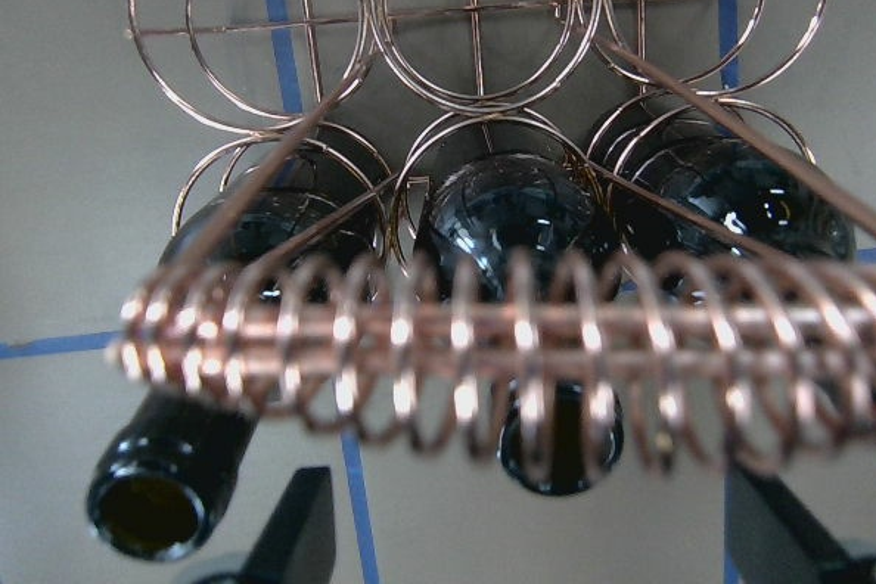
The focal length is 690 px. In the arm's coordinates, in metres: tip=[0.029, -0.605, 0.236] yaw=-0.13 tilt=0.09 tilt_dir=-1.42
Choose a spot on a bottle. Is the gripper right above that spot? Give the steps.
Bottle: pixel (162, 487)
Spot straight below the gripper: (485, 248)
Gap right in the picture ≈ -0.075 m
Gap up in the picture ≈ 0.012 m (measured in the arm's xy plane; from this camera angle, the point appears below the landing spot)
Picture right, in the arm's axes = (cos(yaw), sin(yaw)) = (cos(-0.13), sin(-0.13)) = (0.992, -0.130)
Picture up, in the arm's axes = (-sin(yaw), cos(yaw)) = (0.130, 0.992)
Move = gap right × picture right + gap up × picture up = -0.075 × (0.992, -0.130) + 0.012 × (0.130, 0.992) = (-0.073, 0.022) m
Goal = tip + move = (0.029, -0.605) + (-0.073, 0.022) = (-0.044, -0.583) m
Distance to move = √((-0.073)² + 0.022²) = 0.076 m
Lined up (within 0.02 m)? 0.076 ≥ 0.02, so no
